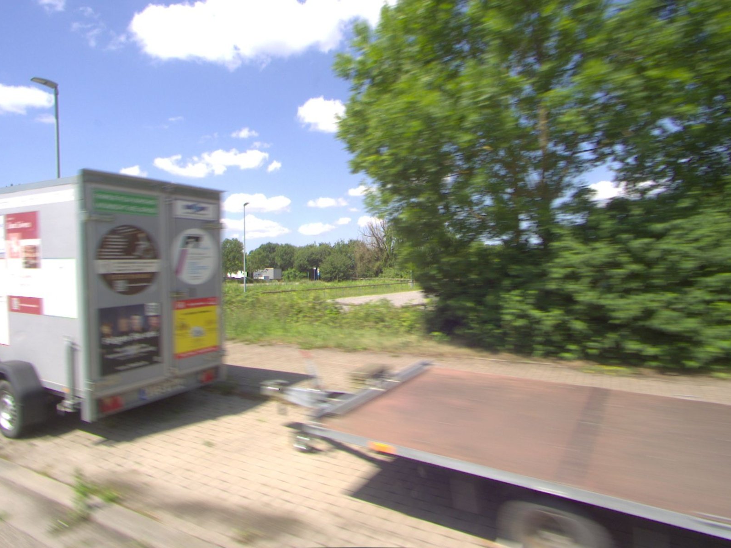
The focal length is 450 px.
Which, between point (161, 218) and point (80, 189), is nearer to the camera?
point (80, 189)

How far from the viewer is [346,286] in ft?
180

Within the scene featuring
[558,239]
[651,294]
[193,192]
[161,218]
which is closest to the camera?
[161,218]

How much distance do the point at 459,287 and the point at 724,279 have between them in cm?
389

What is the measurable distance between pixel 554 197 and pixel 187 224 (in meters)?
6.46

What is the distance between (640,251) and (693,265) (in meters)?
1.60

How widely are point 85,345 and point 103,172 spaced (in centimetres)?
146

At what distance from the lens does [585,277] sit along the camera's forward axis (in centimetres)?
656

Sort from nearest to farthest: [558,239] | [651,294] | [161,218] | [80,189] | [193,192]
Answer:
[80,189], [161,218], [193,192], [651,294], [558,239]

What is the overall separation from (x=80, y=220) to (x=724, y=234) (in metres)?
7.34

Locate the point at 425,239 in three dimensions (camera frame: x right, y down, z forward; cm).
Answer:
(136, -76, 1024)

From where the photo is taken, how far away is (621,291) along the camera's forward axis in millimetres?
6162

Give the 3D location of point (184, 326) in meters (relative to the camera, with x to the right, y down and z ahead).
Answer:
(-1.93, 0.54, 4.73)

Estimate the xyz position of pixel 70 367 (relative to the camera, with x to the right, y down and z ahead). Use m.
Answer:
(-2.61, 0.80, 3.89)

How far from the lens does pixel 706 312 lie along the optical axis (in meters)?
5.97

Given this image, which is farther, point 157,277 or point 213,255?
point 213,255

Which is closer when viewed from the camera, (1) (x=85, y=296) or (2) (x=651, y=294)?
(1) (x=85, y=296)

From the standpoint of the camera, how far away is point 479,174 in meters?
6.61

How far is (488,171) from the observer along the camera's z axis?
651 centimetres

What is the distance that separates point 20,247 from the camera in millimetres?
4363

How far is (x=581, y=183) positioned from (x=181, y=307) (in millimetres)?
8912

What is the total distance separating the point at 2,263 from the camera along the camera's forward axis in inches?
180

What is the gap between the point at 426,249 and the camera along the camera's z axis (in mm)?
10254
